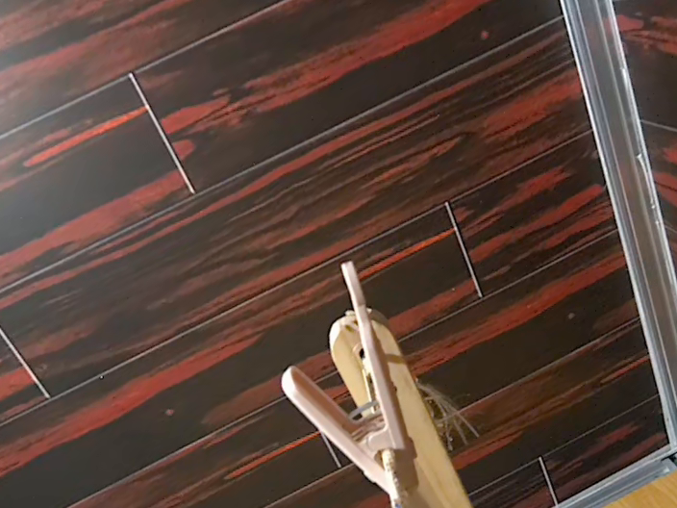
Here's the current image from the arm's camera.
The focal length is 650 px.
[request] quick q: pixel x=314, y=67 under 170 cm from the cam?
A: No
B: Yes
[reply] B
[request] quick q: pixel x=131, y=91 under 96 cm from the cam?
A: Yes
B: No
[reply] A
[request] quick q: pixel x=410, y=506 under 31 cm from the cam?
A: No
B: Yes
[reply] B
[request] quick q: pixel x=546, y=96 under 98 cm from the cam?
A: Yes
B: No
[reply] A
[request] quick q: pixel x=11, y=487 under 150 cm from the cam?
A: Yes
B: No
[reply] A
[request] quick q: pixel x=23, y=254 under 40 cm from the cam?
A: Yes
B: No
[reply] B
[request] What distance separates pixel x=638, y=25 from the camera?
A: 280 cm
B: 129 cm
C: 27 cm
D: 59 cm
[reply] D
